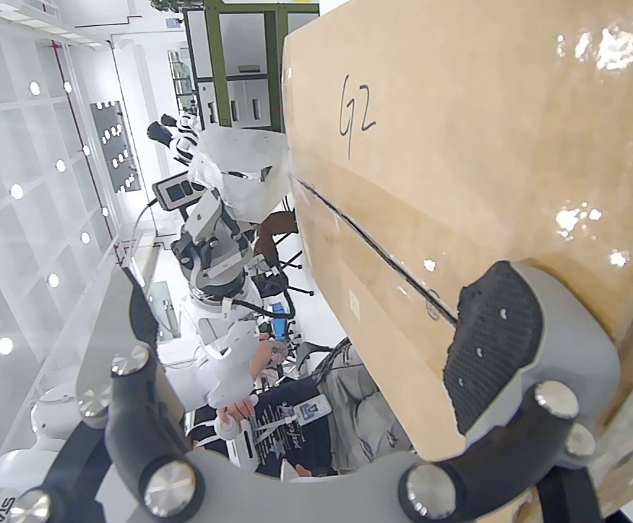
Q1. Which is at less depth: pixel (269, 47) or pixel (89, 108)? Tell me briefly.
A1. Closer: pixel (269, 47)

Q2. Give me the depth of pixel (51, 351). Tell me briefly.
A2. Roughly 4.95 m from the viewpoint.

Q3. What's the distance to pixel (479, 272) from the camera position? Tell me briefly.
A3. About 0.11 m from the camera.

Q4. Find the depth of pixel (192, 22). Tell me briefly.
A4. Maybe 1.67 m.

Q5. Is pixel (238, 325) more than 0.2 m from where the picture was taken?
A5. yes

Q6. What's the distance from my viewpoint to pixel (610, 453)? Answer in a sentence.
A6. It's roughly 0.09 m from the lens.

